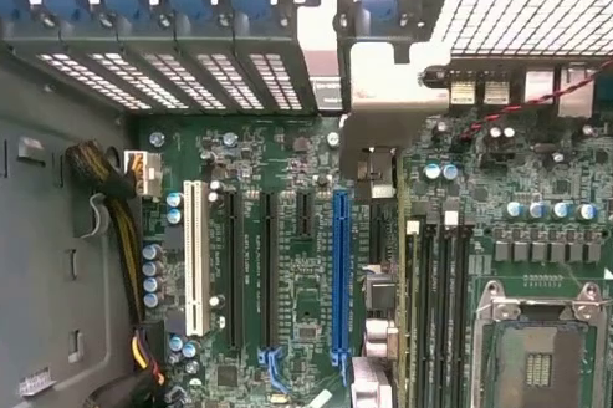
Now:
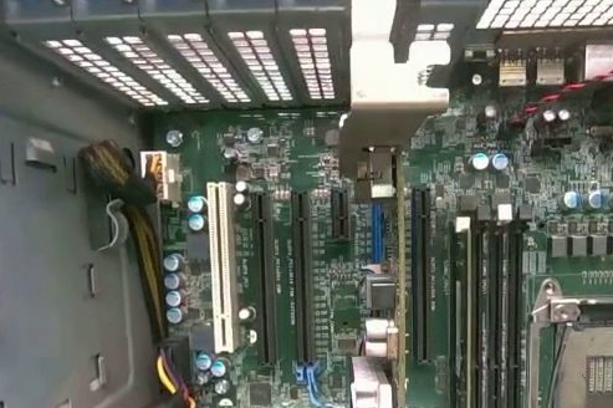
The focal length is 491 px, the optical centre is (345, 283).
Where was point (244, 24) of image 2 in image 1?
[208, 48]
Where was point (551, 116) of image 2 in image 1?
[497, 133]
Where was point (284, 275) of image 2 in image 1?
[252, 267]
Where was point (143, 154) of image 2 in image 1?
[126, 153]
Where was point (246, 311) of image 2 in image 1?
[216, 299]
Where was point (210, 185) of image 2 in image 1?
[187, 184]
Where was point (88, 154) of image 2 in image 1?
[74, 153]
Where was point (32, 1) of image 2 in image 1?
[26, 23]
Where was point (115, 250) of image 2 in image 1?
[97, 238]
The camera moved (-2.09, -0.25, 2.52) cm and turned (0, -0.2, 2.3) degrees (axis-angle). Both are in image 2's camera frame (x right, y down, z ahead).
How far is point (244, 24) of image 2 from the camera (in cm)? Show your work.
Match in image 1: (208, 48)
Lens distortion: small
Without the rotation = (208, 48) rotated by (0, 0.2, -2.3) degrees = (201, 54)
Disparity in x = 201 - 244 = -43 px
Pixels from centre = 201 - 345 = -144 px
Depth = (focal length * move right - pixels from centre * move ahead) / disparity = (491 * (-2.09) - (-144) * 2.52) / (-43) = (-1026.19 - (-362.88)) / (-43) = -663.31 / (-43) = 15.4 cm
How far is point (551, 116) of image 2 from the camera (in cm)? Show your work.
Match in image 1: (497, 133)
Lens distortion: small
Without the rotation = (497, 133) rotated by (0, 0.2, -2.3) degrees = (493, 127)
Disparity in x = 493 - 551 = -58 px
Pixels from centre = 493 - 345 = 148 px
Depth = (focal length * move right - pixels from centre * move ahead) / disparity = (491 * (-2.09) - 148 * 2.52) / (-58) = (-1026.19 - 372.96) / (-58) = -1399.15 / (-58) = 24.1 cm
